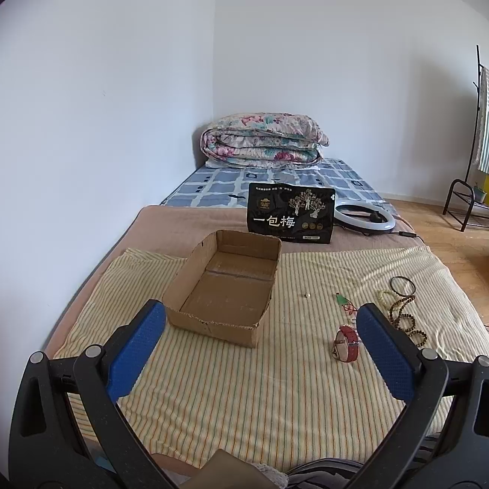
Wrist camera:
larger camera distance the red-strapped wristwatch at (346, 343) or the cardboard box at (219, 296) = the cardboard box
